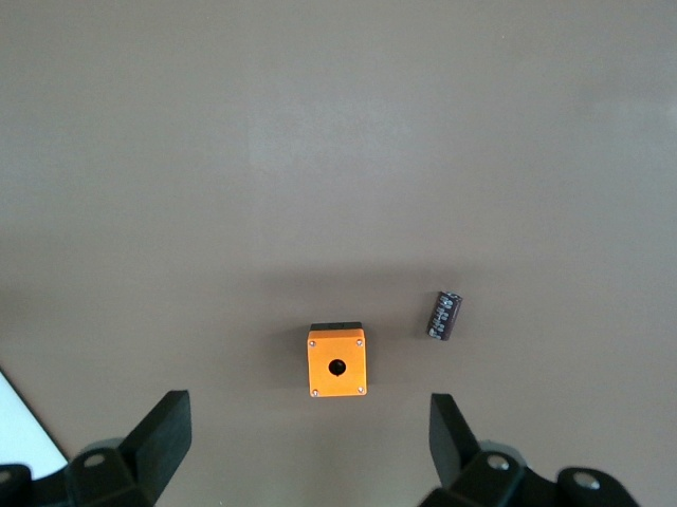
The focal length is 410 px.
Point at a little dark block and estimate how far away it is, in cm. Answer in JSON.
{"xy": [446, 315], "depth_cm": 54.2}
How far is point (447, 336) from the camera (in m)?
0.55
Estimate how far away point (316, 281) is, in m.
0.56
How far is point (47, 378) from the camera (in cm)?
58.1
